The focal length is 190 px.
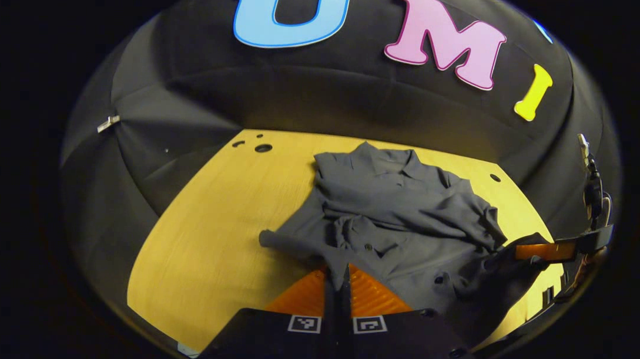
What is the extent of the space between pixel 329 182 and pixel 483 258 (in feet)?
1.13

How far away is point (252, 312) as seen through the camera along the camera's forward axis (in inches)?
2.50

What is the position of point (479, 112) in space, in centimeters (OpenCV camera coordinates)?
(48.5, -24.5, 38.9)

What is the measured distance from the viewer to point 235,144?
54.1 centimetres

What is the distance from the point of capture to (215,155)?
1.599 feet

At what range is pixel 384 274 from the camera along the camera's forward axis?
220 millimetres

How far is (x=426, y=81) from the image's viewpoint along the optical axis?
375 millimetres

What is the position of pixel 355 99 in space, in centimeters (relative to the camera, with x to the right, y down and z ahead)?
(9.3, -25.5, 47.4)

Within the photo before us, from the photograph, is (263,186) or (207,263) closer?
(207,263)

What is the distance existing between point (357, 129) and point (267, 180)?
33.7cm

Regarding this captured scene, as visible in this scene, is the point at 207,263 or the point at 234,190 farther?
the point at 234,190

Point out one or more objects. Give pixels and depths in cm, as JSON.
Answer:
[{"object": "wooden worktop", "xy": [216, 227], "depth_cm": 29.0}]

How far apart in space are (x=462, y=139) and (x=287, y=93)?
593 mm

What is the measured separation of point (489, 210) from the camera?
0.883 feet

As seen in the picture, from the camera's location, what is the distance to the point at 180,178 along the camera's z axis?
56.7 centimetres

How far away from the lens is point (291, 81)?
0.44 metres

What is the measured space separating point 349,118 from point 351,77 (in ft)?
0.49
